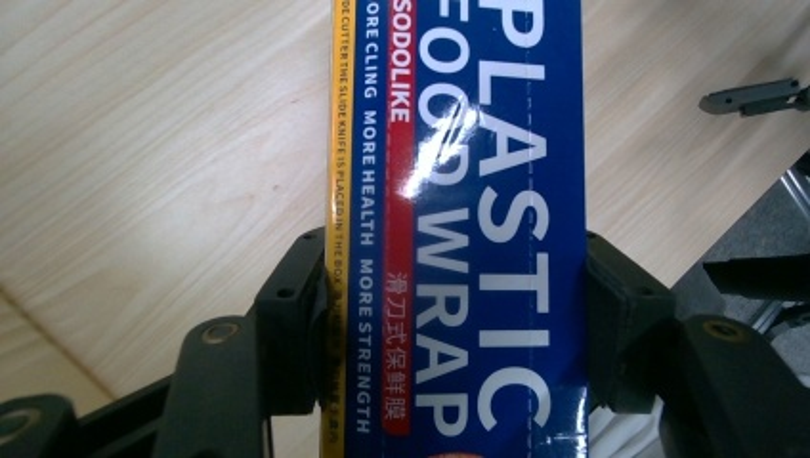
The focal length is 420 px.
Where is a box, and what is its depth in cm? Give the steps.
Pixel: (457, 222)
Edge pixels: (327, 228), (583, 228)
Span in the image = 583 - 327 = 256 px
Actual span ≈ 5.3 cm
Depth = focal length * actual span / span in the image = 420 * 5.3 / 256 = 8.7 cm
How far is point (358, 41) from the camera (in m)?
0.087
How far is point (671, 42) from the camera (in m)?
0.289
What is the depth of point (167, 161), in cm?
22.6
